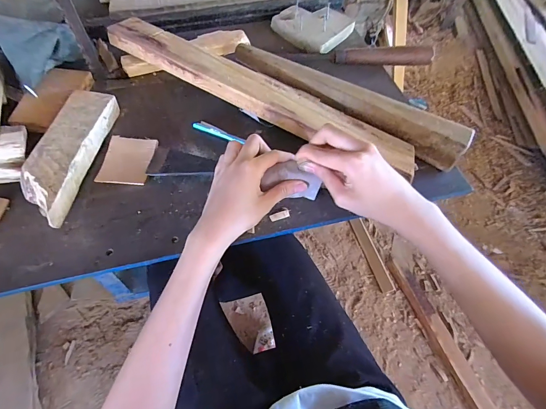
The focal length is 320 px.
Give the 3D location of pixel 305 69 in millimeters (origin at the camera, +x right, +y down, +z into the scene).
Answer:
(47, -202, 479)

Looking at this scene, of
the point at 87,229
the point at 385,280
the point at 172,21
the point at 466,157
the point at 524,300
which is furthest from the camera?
the point at 466,157

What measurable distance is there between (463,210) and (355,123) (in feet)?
3.851

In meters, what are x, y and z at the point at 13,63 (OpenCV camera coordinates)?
(-0.336, -0.183, 0.397)

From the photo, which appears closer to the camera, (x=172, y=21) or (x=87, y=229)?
(x=87, y=229)

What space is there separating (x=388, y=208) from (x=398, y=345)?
2.931 ft

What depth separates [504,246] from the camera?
127.3 centimetres

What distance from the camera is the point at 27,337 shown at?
0.911 metres

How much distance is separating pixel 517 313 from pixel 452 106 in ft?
5.472

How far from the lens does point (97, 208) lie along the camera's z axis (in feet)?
1.186

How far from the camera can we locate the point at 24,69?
1.320 ft

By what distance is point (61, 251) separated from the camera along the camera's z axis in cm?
33.4

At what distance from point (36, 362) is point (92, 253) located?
0.854 metres

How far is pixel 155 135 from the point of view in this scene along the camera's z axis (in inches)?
16.83

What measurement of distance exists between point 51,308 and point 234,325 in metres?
0.598

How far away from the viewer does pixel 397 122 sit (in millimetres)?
426

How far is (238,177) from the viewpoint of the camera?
0.337 metres

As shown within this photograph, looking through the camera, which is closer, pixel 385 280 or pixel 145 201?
pixel 145 201

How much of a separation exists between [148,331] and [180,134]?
10.26 inches

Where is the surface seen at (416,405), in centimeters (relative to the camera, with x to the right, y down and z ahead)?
(42.5, 59.7, 95.9)

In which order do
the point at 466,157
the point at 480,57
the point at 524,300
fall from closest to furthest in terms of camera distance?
the point at 524,300 < the point at 466,157 < the point at 480,57

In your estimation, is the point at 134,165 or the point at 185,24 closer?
the point at 134,165

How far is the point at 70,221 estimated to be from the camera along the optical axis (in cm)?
35.2
